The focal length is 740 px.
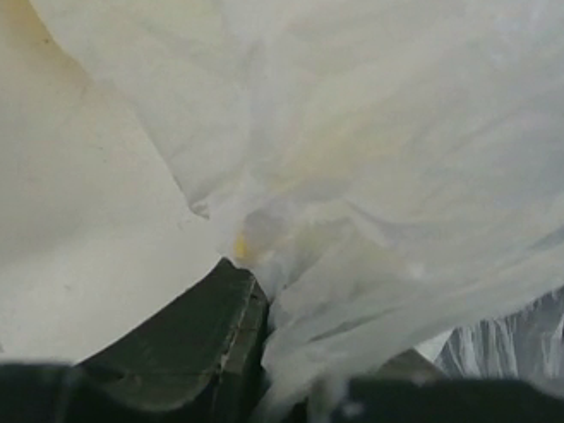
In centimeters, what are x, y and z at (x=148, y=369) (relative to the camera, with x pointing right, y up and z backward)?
(-1.3, -1.6, -7.7)

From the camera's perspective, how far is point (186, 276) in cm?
26.6

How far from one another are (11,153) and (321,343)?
0.462ft

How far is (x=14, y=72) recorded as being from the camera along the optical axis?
0.645 feet

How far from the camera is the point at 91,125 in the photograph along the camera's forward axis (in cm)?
22.0

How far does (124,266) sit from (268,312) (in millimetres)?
149

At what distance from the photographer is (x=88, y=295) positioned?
231mm

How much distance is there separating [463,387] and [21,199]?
190 millimetres

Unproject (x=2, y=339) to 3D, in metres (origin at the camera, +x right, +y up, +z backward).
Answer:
(-0.076, -0.035, -0.208)

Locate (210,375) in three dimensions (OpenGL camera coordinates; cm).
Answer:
(-0.7, -1.6, -7.4)

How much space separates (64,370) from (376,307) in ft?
0.202

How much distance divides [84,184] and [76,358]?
5.3cm

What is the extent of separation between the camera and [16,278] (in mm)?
208

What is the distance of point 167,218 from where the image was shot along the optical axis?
25.4 cm

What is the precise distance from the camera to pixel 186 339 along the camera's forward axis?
0.283ft

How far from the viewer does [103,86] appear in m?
0.222

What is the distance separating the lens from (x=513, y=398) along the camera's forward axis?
3.2 cm
